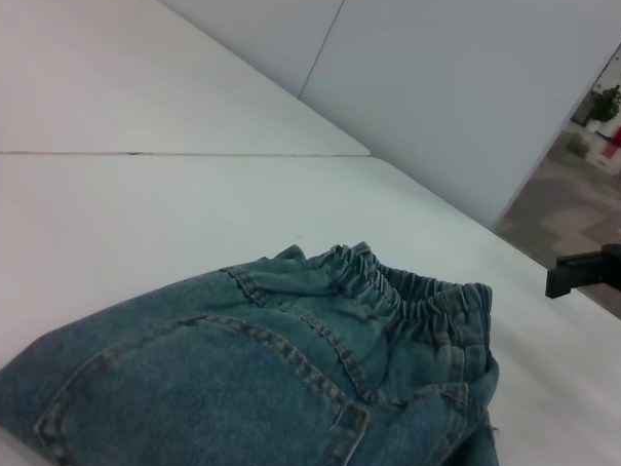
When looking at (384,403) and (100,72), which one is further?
(100,72)

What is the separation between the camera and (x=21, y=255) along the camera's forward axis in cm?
37.1

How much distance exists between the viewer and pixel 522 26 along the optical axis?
0.810 meters

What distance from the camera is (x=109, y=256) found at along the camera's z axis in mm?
408

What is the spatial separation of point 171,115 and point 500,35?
44.3 cm

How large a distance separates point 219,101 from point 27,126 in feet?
1.098

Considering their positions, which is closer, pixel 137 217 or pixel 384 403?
pixel 384 403

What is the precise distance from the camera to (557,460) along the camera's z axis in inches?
17.28

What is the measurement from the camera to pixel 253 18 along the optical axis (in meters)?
1.039

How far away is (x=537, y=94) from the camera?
0.814 metres

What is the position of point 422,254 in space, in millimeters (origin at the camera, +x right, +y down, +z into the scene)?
(119, 22, 666)

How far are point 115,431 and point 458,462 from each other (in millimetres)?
185

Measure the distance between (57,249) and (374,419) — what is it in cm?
21.7

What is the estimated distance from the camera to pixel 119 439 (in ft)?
0.907

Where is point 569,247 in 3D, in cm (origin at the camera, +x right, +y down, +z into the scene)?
(147.4, 8.5, 360.1)

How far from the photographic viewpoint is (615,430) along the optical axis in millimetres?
516

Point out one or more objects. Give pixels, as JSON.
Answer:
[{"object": "shorts", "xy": [265, 377]}]

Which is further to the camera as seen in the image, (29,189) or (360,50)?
(360,50)
